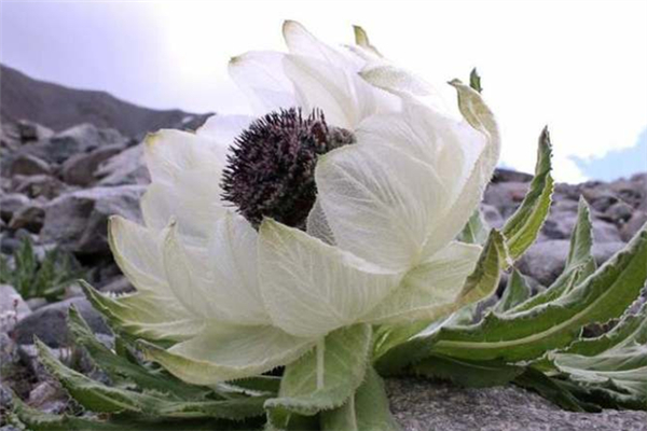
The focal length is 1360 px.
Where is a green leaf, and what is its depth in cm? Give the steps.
Position in the image: (141, 401)
Edges: (46, 369), (260, 414)
Size in the image = √((260 − 46)² + (414 − 369)²) = 219 px
Actual size ≈ 9.0 cm
Distance from the camera = focal length × actual size ÷ size in the image = 1360 × 9.0 ÷ 219 = 55.9 cm
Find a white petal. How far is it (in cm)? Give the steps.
Position in the image: (477, 174)
Edges: (431, 253), (479, 94)
Size in the image = √((479 − 431)² + (253 − 94)²) = 166 px
Actual size ≈ 6.4 cm
Distance from the camera = focal length × actual size ÷ size in the image = 1360 × 6.4 ÷ 166 = 52.4 cm
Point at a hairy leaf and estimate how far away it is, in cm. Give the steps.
Position in the image: (532, 204)
Edges: (514, 259), (547, 128)
Size in the image = √((547 − 514)² + (259 − 128)²) = 135 px
Actual size ≈ 5.7 cm
Distance from the camera = focal length × actual size ÷ size in the image = 1360 × 5.7 ÷ 135 = 57.4 cm
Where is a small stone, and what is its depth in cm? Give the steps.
Position in the image: (57, 323)
Edges: (13, 333), (100, 315)
Size in the image = √((100 − 13)² + (333 − 315)²) = 89 px
Actual size ≈ 7.1 cm
Distance from the camera = focal length × actual size ÷ size in the image = 1360 × 7.1 ÷ 89 = 108.5 cm
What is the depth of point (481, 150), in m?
0.520
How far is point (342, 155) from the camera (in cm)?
50.4
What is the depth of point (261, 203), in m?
0.531
